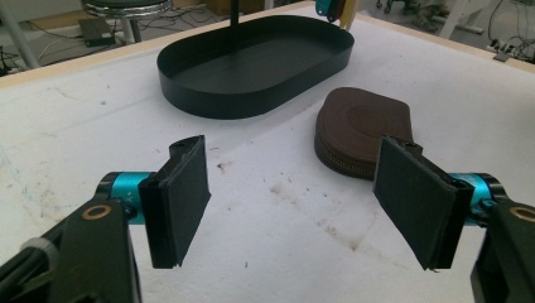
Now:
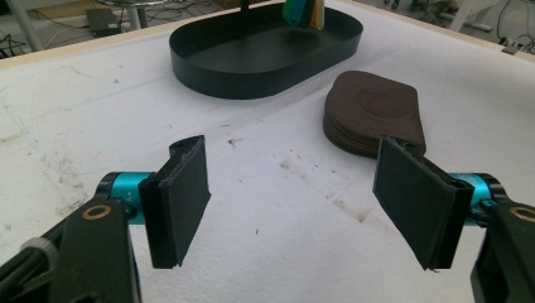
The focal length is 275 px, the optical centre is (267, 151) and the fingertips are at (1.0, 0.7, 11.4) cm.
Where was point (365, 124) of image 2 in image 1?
[356, 145]
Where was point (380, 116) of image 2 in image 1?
[371, 136]
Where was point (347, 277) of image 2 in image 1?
out of view
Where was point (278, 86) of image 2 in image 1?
[268, 104]
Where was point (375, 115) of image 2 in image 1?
[366, 135]
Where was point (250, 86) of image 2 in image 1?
[240, 104]
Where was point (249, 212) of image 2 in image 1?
[238, 244]
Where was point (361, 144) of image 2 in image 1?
[353, 166]
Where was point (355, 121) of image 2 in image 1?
[346, 142]
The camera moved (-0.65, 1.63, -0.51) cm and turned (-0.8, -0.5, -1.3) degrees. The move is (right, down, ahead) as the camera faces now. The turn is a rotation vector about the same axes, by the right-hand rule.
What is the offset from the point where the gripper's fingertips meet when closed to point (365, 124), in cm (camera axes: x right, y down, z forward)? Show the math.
In image 1: (356, 145)
Lens distortion: small
Corrected for the turn = (356, 145) rotated by (0.8, 0.5, 1.3) degrees = (359, 143)
Disparity in y = 143 - 124 = 19 px
Pixels from centre = 143 - 151 = -8 px
Depth = (focal length * move down - pixels from centre * move ahead) / disparity = (275 * 1.63 - (-8) * (-0.51)) / 19 = (448.25 - 4.08) / 19 = 444.17 / 19 = 23.4 cm
Right of the camera = (x - centre x) * depth / focal length = (365 - 267) * 23.4 / 275 = 8.3 cm
Down from the camera = (y - centre y) * depth / focal length = (124 - 151) * 23.4 / 275 = -2.3 cm
From the fingertips = (right, down, depth) - fingertips = (8.3, -2.3, 23.4) - (1.0, 0.7, 11.4) = (7.3, -3.0, 12.0) cm
Between the fingers? no
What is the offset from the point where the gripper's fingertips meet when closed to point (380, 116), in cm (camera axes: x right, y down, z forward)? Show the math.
In image 1: (371, 136)
Lens distortion: small
Corrected for the turn = (371, 136) rotated by (0.8, 0.5, 1.3) degrees = (374, 134)
Disparity in y = 134 - 116 = 18 px
Pixels from centre = 134 - 151 = -17 px
Depth = (focal length * move down - pixels from centre * move ahead) / disparity = (275 * 1.63 - (-17) * (-0.51)) / 18 = (448.25 - 8.67) / 18 = 439.58 / 18 = 24.4 cm
Right of the camera = (x - centre x) * depth / focal length = (380 - 267) * 24.4 / 275 = 10.0 cm
Down from the camera = (y - centre y) * depth / focal length = (116 - 151) * 24.4 / 275 = -3.1 cm
From the fingertips = (right, down, depth) - fingertips = (10.0, -3.1, 24.4) - (1.0, 0.7, 11.4) = (9.0, -3.8, 13.0) cm
Between the fingers? no
